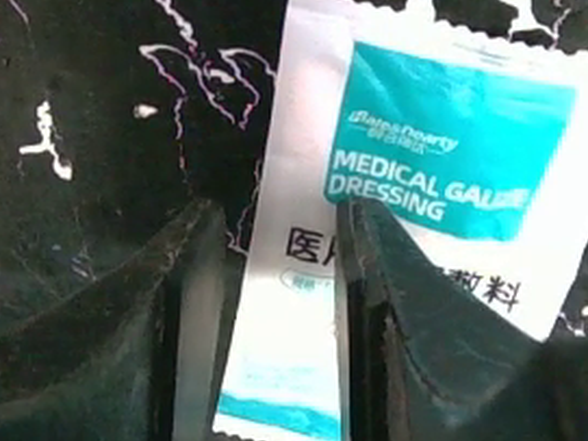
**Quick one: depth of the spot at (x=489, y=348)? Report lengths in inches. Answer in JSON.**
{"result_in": 3.2}

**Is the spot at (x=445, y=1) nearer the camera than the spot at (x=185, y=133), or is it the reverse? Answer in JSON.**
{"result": "spot at (x=445, y=1)"}

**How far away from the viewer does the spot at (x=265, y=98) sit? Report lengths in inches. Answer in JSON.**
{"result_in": 5.5}

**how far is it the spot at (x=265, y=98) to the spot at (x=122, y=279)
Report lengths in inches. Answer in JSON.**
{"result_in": 1.8}

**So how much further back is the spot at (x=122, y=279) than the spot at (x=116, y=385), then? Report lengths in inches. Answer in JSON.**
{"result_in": 1.3}

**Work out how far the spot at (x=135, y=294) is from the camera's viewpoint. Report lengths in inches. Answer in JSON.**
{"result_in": 3.9}

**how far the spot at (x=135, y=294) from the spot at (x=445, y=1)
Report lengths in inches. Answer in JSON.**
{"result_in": 2.5}

